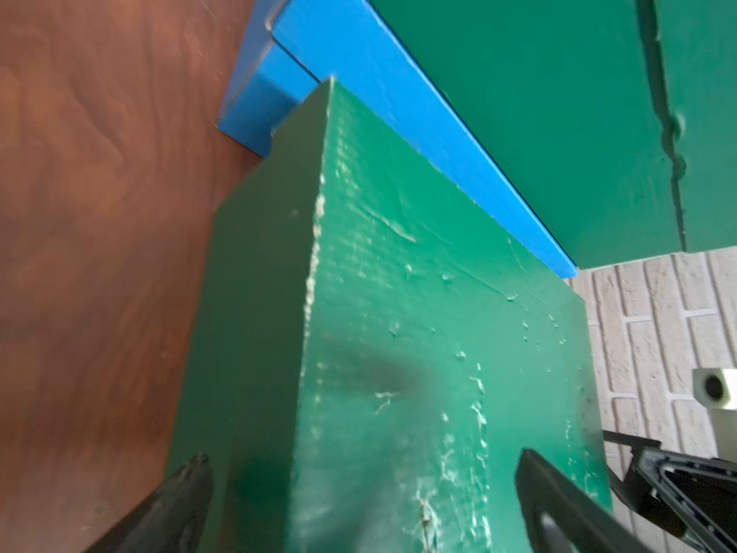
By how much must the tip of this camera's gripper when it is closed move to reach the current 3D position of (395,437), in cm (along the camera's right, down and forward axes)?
(0.9, -0.3, 0.7)

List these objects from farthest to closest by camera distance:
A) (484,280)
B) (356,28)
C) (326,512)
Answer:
(484,280) > (356,28) > (326,512)

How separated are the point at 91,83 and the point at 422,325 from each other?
19.3 centimetres

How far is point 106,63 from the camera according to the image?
16.0 centimetres

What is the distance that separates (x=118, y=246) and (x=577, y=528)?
197 mm

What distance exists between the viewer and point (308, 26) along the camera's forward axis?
0.130 metres

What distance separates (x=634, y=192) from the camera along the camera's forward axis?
8.02 inches

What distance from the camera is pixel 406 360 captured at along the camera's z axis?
0.112 metres

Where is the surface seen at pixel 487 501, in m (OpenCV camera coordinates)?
(0.051, 0.091, 0.132)

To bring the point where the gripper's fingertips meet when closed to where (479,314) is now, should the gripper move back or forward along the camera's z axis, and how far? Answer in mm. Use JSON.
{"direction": "forward", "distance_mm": 63}

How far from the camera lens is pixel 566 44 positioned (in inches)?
4.93

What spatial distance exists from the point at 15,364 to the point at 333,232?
13.7 cm

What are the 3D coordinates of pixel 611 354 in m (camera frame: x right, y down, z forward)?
(0.527, 0.158, 0.668)

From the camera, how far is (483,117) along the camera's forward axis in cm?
16.6

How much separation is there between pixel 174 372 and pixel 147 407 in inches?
0.70

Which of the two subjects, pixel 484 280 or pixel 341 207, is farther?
pixel 484 280

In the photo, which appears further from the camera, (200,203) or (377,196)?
(200,203)

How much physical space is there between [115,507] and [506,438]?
182 millimetres

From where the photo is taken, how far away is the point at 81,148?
14.7 centimetres

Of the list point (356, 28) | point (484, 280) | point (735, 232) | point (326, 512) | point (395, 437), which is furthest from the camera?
point (735, 232)

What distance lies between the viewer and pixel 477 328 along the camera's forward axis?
15.4 cm

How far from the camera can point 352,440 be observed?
3.51 inches

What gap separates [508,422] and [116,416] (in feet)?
0.614

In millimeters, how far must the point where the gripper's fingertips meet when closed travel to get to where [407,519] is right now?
25

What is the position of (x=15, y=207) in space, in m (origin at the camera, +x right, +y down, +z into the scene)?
(-0.146, -0.027, 0.128)

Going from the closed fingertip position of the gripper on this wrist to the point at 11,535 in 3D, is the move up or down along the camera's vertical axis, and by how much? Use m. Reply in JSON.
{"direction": "down", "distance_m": 0.037}
